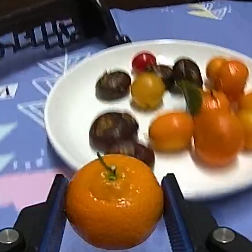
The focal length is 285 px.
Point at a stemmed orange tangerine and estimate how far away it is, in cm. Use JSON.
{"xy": [114, 208], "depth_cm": 9.9}
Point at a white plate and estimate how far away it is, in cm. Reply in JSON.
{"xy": [75, 104], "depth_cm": 30.8}
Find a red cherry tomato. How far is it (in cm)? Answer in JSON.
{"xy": [143, 60], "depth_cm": 34.9}
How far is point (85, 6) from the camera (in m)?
0.437
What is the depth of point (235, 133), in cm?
21.3
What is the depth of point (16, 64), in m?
0.440
